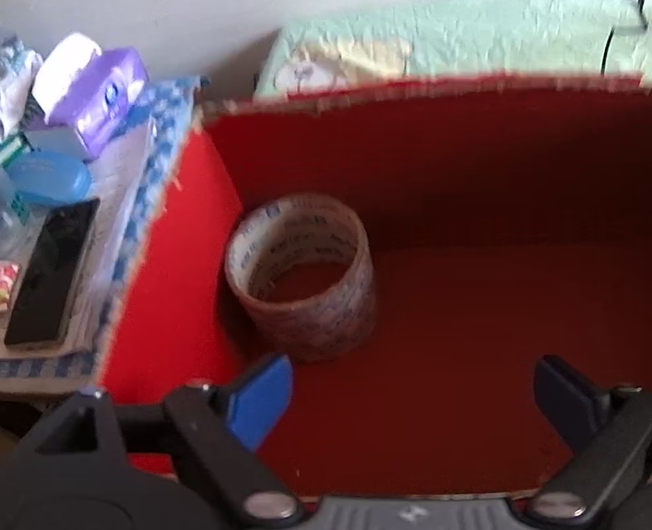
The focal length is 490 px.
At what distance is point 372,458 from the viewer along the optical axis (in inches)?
9.76

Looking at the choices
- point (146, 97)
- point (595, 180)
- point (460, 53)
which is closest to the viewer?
point (595, 180)

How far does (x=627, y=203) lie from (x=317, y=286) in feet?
0.670

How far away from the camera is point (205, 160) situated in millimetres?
255

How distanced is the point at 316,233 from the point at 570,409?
0.225 meters

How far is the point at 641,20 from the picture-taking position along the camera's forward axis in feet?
1.505

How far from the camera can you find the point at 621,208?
26.1cm

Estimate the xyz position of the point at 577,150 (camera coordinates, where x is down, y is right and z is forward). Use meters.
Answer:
(-0.062, 0.133, 0.234)

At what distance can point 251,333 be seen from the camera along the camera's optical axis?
302 mm

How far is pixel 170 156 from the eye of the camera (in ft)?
1.571

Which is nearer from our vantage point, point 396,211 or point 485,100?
point 485,100

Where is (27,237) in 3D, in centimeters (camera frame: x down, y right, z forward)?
(-2.4, -31.7, 44.7)

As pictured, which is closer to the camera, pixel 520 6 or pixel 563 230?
pixel 563 230

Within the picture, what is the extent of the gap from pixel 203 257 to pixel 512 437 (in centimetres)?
18.7

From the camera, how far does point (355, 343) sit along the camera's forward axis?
0.282m

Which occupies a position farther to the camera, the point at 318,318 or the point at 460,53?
the point at 460,53

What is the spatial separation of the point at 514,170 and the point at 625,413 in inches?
7.83

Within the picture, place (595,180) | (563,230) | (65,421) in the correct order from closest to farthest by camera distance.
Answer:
(65,421)
(595,180)
(563,230)

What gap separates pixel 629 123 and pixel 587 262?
0.103m

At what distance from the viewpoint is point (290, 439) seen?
0.265m

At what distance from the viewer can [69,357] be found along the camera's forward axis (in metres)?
0.353

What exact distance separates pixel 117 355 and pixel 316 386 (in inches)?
5.25

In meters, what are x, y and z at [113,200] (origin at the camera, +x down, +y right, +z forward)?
(-0.060, -0.212, 0.451)
